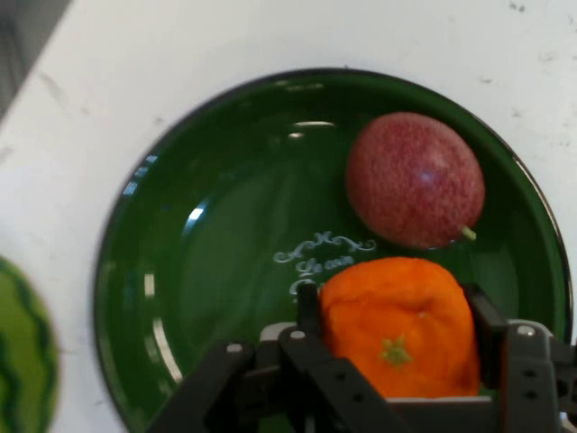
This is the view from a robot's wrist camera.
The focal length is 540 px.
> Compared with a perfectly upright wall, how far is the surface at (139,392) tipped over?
roughly 28 deg
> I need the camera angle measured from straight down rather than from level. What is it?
roughly 16 deg
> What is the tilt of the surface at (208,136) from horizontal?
roughly 61 deg
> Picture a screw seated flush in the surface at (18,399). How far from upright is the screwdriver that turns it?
roughly 75 deg
